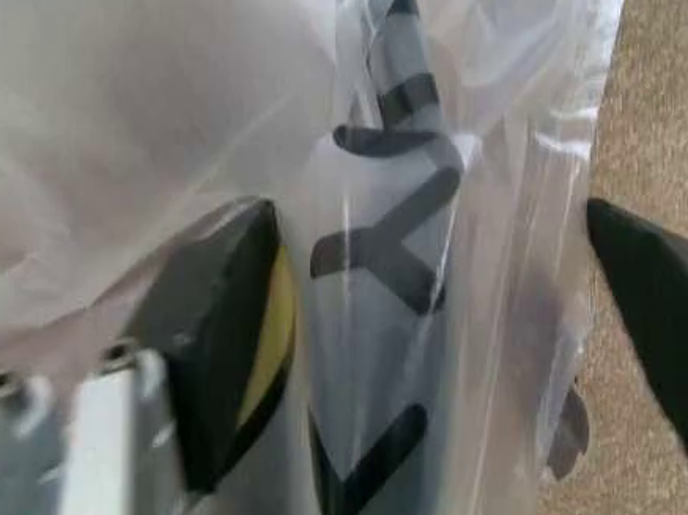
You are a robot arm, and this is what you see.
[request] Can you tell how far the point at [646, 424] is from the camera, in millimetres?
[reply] 303
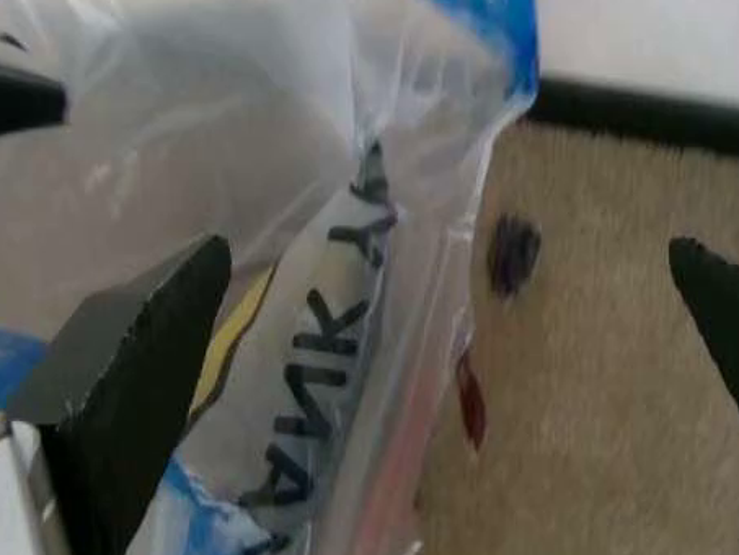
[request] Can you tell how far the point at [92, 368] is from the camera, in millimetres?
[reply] 77
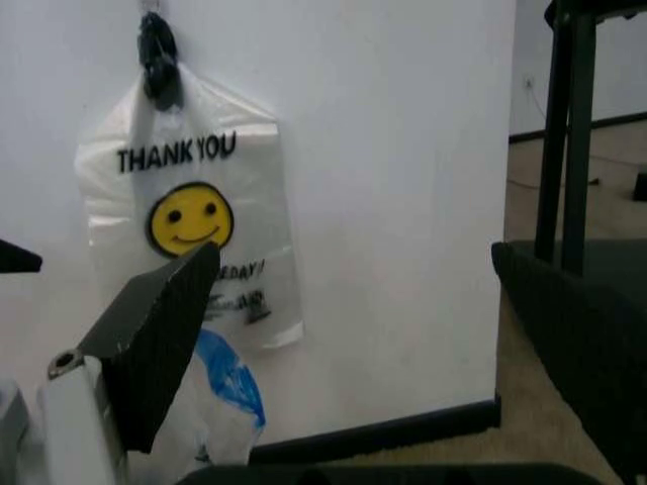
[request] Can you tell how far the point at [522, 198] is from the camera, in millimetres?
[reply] 1690
